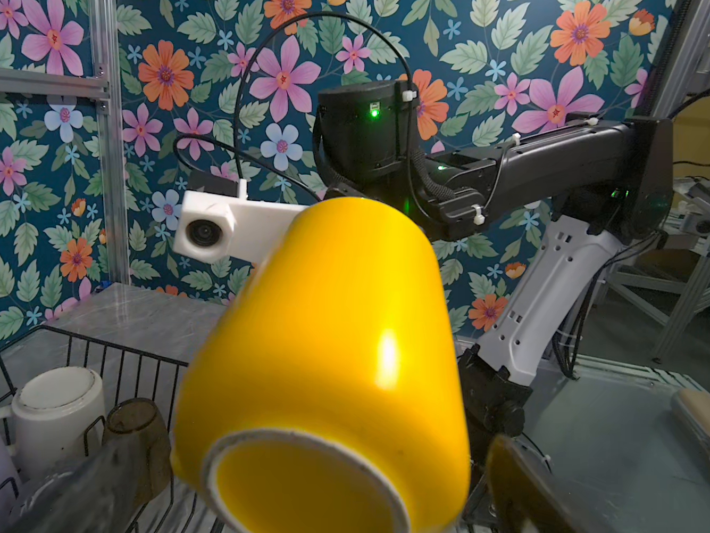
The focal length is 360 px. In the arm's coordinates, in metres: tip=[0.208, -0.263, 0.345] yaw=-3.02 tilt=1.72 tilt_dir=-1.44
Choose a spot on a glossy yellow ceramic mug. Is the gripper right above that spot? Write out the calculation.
Glossy yellow ceramic mug: at (320, 437)
Where the gripper would land: (309, 460)
Offset right in the image ~ 0.001 m
Offset up in the image ~ -0.010 m, after correcting for the viewing angle (in raw pixels, the point is above the landing spot)
Image right, in the arm's axes = (cos(yaw), sin(yaw)) = (cos(-3.02), sin(-3.02)) = (-0.993, -0.121)
Image up, in the arm's axes = (-sin(yaw), cos(yaw)) = (0.121, -0.993)
Move = offset right * image right + offset up * image up = 0.001 * (-0.993, -0.121) + (-0.010) * (0.121, -0.993) = (-0.002, 0.010) m
Goal = tip + move = (0.208, -0.263) + (-0.002, 0.010) = (0.206, -0.253) m
Length of the move = sqrt((-0.002)**2 + 0.010**2) = 0.010 m
Lined up (within 0.02 m)? 0.010 < 0.02, so yes
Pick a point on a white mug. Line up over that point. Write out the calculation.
White mug: at (58, 403)
Where the gripper would land: (309, 460)
Offset right in the image ~ -0.244 m
Offset up in the image ~ 0.239 m
Image right, in the arm's axes = (cos(yaw), sin(yaw)) = (cos(-3.02), sin(-3.02)) = (-0.993, -0.121)
Image up, in the arm's axes = (-sin(yaw), cos(yaw)) = (0.121, -0.993)
Move = offset right * image right + offset up * image up = -0.244 * (-0.993, -0.121) + 0.239 * (0.121, -0.993) = (0.271, -0.208) m
Goal = tip + move = (0.208, -0.263) + (0.271, -0.208) = (0.479, -0.471) m
Length of the move = sqrt(0.271**2 + (-0.208)**2) = 0.342 m
Lined up before the move (within 0.02 m)? 0.342 >= 0.02, so no
